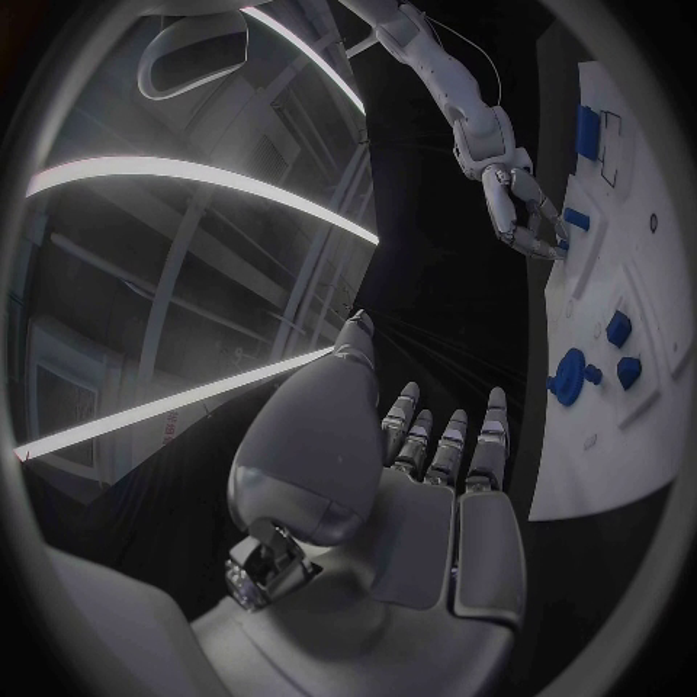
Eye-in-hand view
[INFO] the surface at (230, 265) → the surface at (288, 337) length: 1.0 metres
[INFO] the surface at (394, 140) → the surface at (292, 240) length: 1.8 metres
[INFO] the surface at (347, 161) → the surface at (249, 256) length: 2.1 metres
[INFO] the surface at (394, 140)/the surface at (347, 161) farther from lens: the surface at (347, 161)
[INFO] distance camera to the surface at (276, 151): 1.9 metres
